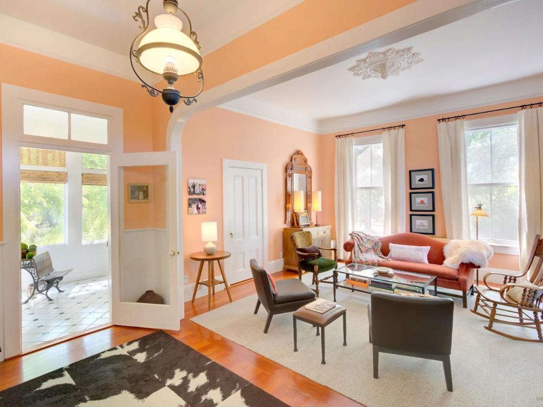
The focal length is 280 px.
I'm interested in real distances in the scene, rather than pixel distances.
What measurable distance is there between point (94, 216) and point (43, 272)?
1541mm

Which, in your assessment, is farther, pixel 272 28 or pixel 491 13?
pixel 491 13

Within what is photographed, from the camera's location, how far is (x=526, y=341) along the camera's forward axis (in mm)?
2908

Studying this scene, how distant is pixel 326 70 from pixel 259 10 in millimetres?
1766

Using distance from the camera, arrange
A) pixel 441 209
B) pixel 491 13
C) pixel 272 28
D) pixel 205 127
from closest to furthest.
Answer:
pixel 272 28 → pixel 491 13 → pixel 205 127 → pixel 441 209

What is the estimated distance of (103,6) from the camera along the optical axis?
2535mm

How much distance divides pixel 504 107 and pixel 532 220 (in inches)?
74.0

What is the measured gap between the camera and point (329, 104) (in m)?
5.50

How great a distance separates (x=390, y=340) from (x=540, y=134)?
4317 millimetres

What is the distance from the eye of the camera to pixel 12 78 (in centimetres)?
269

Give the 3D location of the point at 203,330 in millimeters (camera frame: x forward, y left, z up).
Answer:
(3250, 809, -1508)

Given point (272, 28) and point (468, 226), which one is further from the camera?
point (468, 226)

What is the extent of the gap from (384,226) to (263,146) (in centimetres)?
301

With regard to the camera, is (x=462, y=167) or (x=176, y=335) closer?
(x=176, y=335)

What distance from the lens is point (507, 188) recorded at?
187 inches

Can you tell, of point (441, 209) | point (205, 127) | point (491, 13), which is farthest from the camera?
point (441, 209)

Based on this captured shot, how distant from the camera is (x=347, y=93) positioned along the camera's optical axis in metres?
4.91

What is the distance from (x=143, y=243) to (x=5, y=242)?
1292 millimetres

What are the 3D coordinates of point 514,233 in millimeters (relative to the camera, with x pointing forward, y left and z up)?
(4710, -4052, -497)

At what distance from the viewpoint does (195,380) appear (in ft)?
7.71

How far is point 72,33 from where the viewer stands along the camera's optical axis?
2.95 m

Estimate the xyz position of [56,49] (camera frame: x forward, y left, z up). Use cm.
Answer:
(293, 234, 168)

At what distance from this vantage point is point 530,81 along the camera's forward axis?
14.5 feet
